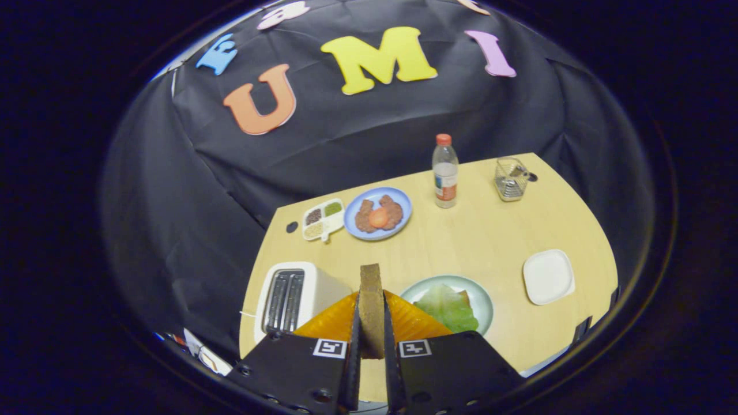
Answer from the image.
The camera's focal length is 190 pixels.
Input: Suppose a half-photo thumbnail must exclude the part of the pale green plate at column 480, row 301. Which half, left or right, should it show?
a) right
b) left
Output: b
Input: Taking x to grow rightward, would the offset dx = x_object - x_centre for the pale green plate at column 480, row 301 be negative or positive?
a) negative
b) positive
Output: b
